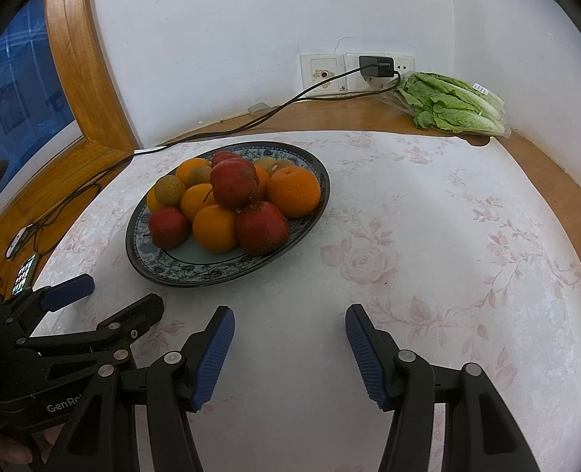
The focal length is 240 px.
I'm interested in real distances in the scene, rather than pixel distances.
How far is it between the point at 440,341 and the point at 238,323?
114 mm

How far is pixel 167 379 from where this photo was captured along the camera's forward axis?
5.9cm

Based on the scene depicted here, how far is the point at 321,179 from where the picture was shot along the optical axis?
18.3 centimetres

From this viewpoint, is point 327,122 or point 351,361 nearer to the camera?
point 351,361

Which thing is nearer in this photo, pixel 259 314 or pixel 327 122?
pixel 259 314

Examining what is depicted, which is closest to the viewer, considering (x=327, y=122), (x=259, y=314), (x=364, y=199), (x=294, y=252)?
(x=259, y=314)

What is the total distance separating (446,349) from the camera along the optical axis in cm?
9.9

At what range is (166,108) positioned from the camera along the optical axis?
13.69 inches

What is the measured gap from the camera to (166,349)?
0.393ft

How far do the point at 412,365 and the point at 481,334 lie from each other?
7.6 cm

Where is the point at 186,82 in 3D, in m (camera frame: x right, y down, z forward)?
(-0.179, -0.270, 0.330)

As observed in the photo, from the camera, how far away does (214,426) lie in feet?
0.290

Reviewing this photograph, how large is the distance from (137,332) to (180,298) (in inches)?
1.69

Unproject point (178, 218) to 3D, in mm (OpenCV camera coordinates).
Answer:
(-79, -13, 158)

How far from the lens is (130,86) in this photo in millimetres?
289

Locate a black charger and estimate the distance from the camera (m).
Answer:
(377, 66), 0.321 m

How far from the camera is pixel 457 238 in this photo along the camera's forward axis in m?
0.145

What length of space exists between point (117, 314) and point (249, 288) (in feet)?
0.267
